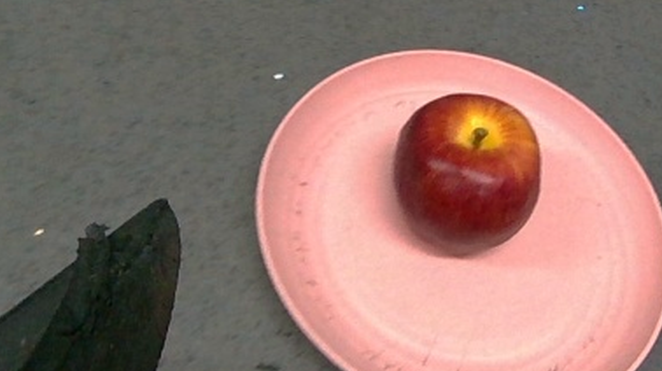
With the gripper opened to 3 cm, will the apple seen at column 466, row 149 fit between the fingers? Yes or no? no
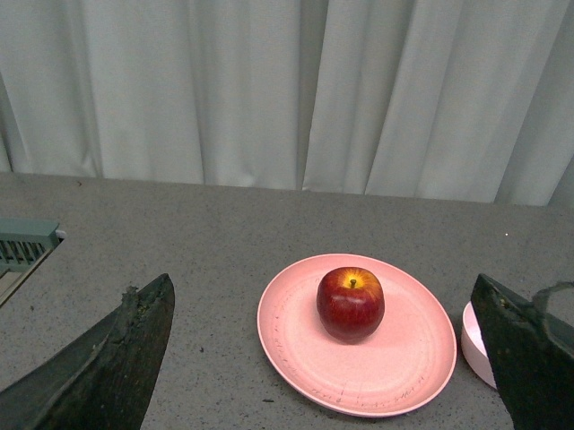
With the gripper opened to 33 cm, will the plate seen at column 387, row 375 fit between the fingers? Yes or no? yes
